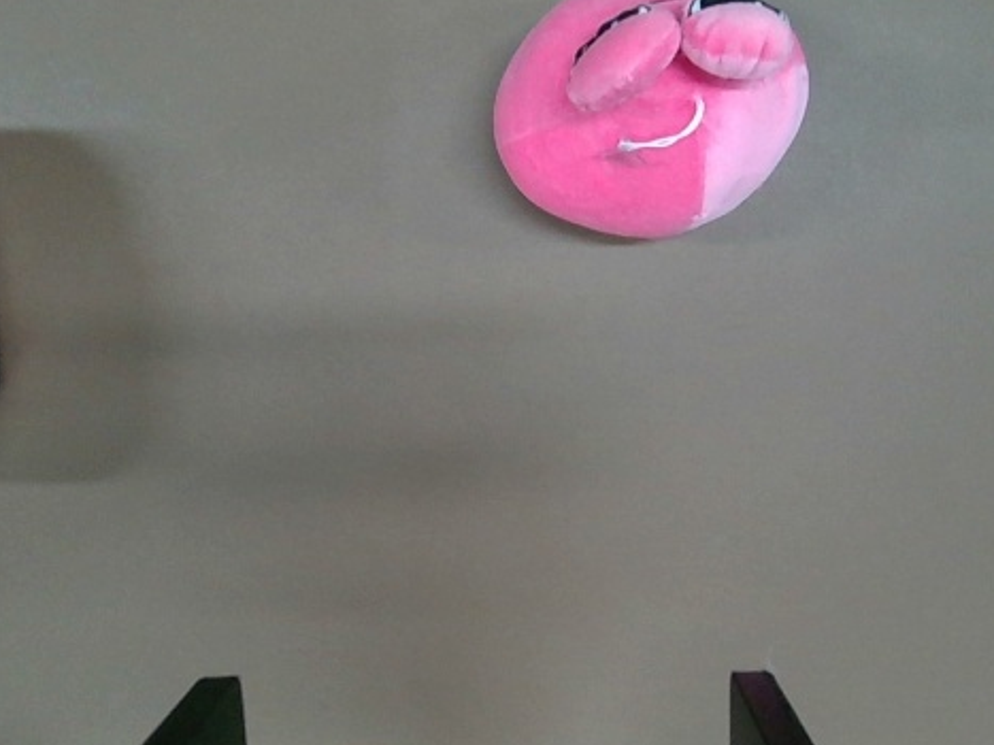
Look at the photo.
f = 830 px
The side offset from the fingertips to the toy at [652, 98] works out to 0.071 m right.
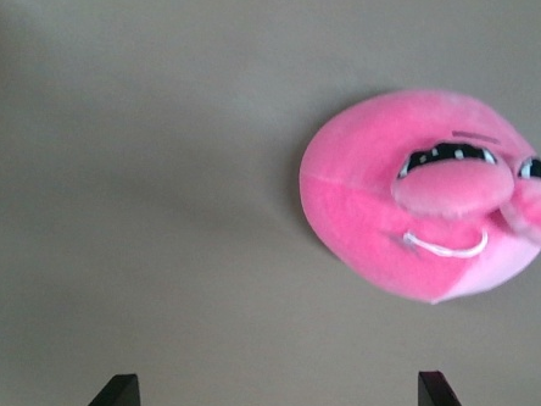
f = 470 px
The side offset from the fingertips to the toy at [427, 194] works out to 0.071 m right.
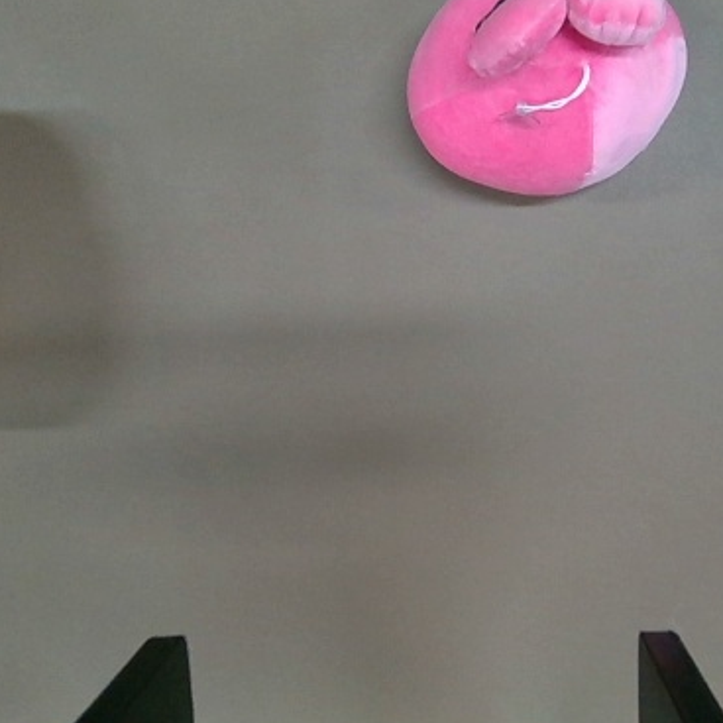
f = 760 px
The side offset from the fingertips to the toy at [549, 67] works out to 0.064 m right.
